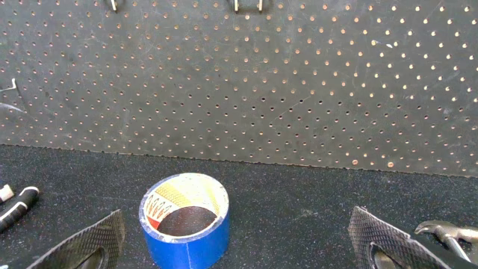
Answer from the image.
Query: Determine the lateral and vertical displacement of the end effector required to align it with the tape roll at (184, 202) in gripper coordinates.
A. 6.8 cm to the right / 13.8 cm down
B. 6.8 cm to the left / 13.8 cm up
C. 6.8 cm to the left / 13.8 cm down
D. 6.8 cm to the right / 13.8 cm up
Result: C. 6.8 cm to the left / 13.8 cm down
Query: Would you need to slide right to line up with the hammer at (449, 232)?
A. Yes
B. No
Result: A. Yes
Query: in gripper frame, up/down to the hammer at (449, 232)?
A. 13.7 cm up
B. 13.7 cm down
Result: B. 13.7 cm down
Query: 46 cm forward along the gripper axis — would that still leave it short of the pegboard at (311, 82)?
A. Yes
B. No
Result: B. No
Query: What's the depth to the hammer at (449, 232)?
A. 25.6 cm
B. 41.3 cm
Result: A. 25.6 cm
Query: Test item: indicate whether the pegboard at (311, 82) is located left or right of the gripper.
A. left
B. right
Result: B. right
